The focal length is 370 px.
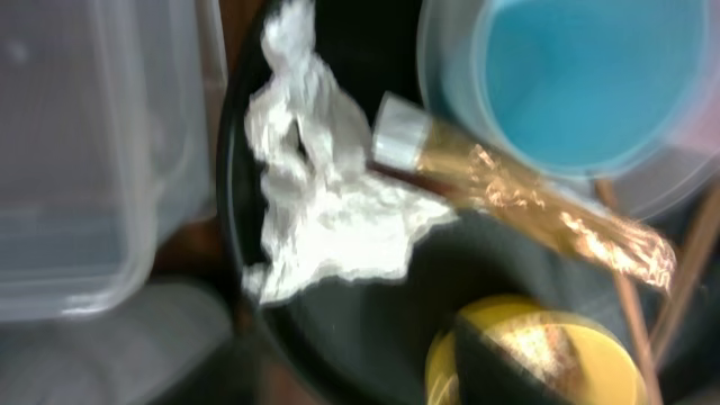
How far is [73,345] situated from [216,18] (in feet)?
0.68

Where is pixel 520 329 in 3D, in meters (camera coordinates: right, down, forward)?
(0.082, 0.065, 0.187)

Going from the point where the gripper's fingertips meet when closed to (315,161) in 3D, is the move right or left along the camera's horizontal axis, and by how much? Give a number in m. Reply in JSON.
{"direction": "left", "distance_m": 0.021}

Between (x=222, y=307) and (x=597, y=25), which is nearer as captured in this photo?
(x=597, y=25)

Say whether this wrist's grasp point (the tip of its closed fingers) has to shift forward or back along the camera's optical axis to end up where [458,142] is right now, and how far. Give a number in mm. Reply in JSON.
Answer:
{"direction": "forward", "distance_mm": 69}

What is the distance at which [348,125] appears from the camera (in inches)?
7.00

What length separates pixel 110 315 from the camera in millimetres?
217

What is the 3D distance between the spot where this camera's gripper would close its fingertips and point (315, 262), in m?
0.10

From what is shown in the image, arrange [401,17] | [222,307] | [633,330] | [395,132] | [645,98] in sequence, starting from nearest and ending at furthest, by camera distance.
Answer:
[645,98]
[395,132]
[401,17]
[222,307]
[633,330]

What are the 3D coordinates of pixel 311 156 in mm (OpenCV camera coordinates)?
(-24, -22, 176)

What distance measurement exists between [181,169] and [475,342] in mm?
179

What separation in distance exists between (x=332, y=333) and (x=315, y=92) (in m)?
0.15

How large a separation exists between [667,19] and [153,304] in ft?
0.89

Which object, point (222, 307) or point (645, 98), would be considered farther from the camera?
point (222, 307)

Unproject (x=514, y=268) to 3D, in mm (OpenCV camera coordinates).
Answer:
(97, 41, 229)

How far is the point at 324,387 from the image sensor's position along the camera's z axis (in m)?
0.23

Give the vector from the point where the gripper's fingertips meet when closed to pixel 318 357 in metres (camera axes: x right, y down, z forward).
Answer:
(-0.026, 0.064, 0.137)

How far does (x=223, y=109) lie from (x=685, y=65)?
0.609 ft

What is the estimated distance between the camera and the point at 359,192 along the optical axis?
0.601ft

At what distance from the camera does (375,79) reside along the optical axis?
197 mm

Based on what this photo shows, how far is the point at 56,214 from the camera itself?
0.20m

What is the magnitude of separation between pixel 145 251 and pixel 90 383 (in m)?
0.09

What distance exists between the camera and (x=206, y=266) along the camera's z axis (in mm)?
213

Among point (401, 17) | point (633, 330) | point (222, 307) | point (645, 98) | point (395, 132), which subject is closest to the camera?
point (645, 98)

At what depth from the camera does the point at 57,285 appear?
0.21 m

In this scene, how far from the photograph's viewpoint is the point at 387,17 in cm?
19.0

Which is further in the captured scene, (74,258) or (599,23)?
(74,258)
